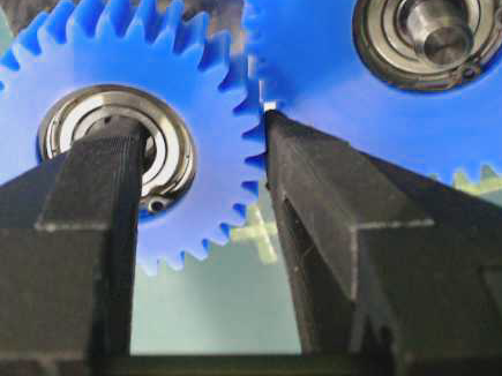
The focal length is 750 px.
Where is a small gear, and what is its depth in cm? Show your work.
Position in the image: (92, 61)
Endpoints: (5, 53), (256, 185)
Size in pixels = √((256 − 5)² + (185 − 53)²) = 284 px
True size ≈ 6.5 cm
Distance from the camera = focal length × true size ÷ size in pixels = 750 × 6.5 ÷ 284 = 17.2 cm
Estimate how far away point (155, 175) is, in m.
0.172
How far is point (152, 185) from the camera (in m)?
0.172
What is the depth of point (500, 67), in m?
0.162
